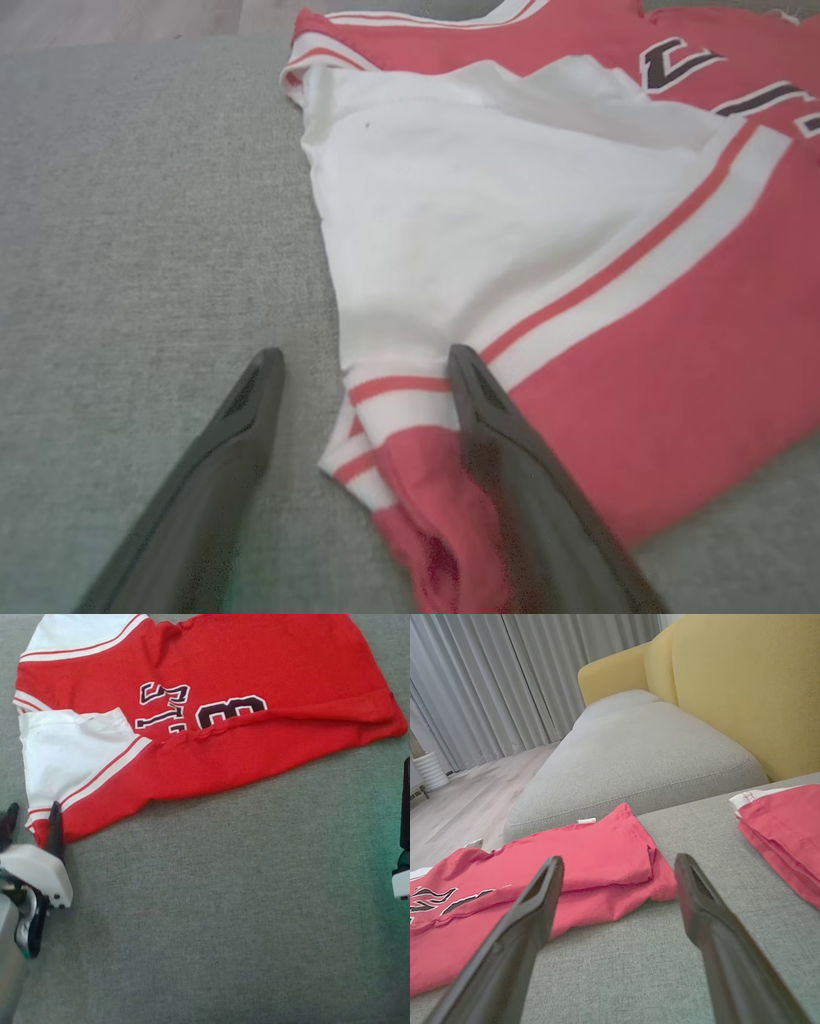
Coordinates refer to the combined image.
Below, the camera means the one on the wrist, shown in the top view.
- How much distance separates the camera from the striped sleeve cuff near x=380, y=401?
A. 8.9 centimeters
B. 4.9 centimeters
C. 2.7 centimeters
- A
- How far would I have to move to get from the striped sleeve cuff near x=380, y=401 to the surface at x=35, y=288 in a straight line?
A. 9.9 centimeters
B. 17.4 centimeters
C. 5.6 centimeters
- A
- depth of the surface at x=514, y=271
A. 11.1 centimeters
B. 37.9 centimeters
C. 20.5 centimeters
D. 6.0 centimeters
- A
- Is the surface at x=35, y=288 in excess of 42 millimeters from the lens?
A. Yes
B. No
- A
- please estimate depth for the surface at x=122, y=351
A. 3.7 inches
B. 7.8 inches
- A
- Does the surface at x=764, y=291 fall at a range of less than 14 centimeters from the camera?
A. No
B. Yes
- B
